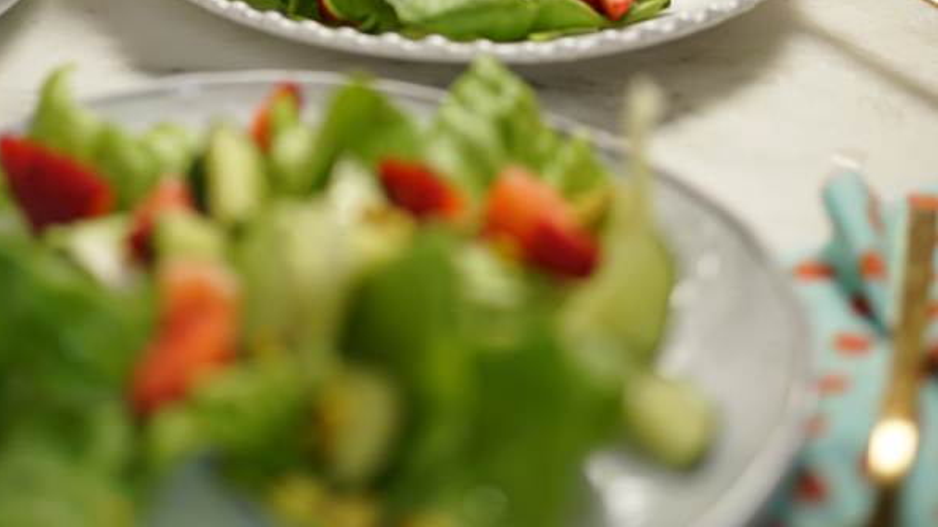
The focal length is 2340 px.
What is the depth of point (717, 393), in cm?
54.0
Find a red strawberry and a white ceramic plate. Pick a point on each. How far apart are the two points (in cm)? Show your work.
Red strawberry: pixel (187, 334), depth ≈ 51.0 cm
White ceramic plate: pixel (437, 48), depth ≈ 66.8 cm
Gap in the image plane ≈ 8.7 cm
Depth gap = 66.8 − 51.0 = 15.8 cm
Straight-line distance = √(gap in the image plane² + depth gap²) = √(8.7² + 15.8²) = 18.0 cm
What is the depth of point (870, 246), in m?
0.593
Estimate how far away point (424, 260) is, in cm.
50.3
